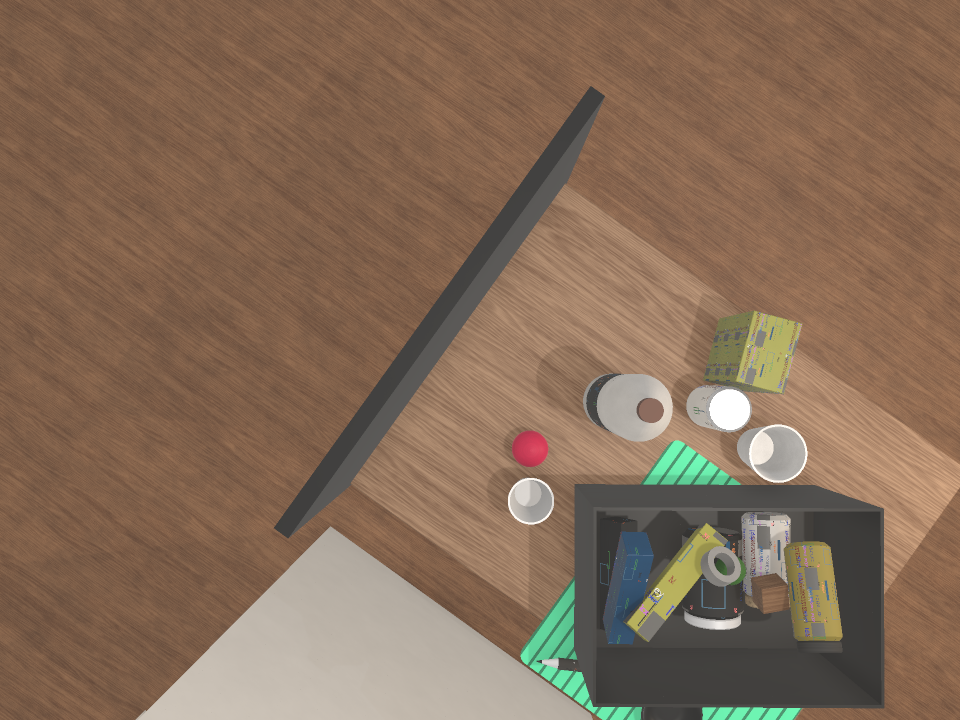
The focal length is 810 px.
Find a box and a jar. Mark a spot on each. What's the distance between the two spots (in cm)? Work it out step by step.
Box: pixel (753, 352), depth ≈ 111.9 cm
Jar: pixel (813, 597), depth ≈ 107.0 cm
Offset across the image ≈ 32.9 cm
Depth offset = 111.9 - 107.0 = 4.9 cm
Straight-line distance = sqrt(offset across the image^2 + depth offset^2) = sqrt(32.9^2 + 4.9^2) = 33.3 cm
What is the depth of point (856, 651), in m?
1.130
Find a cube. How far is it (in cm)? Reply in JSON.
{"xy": [770, 593], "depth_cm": 111.0}
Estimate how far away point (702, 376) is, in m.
1.287
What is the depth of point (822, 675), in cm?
116.2
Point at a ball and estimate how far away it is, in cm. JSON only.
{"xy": [529, 448], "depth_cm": 123.0}
